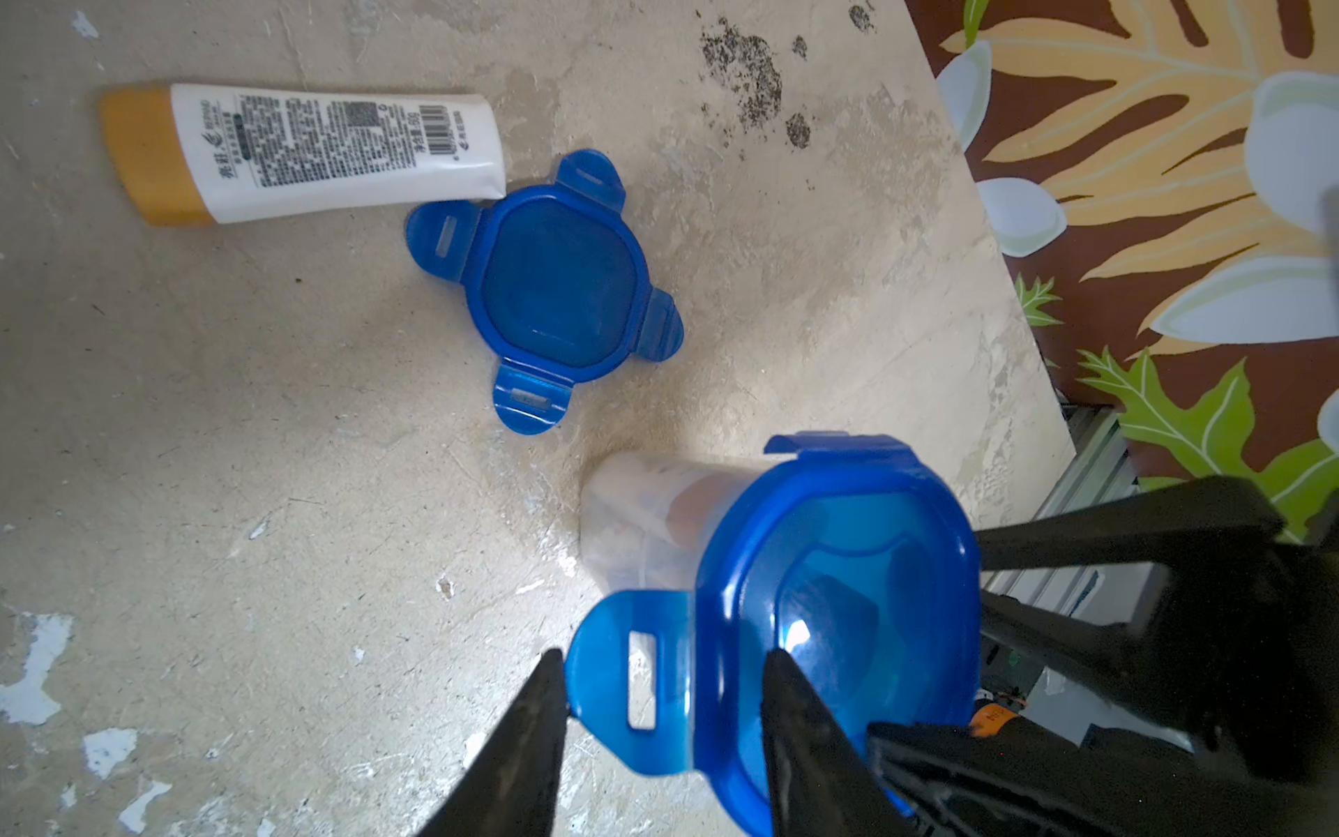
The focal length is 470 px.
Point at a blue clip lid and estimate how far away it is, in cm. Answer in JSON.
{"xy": [546, 259], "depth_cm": 21.6}
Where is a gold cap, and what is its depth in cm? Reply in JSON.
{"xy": [137, 120], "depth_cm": 14.9}
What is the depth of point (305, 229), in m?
0.185
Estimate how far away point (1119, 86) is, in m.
0.313
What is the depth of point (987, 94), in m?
0.372
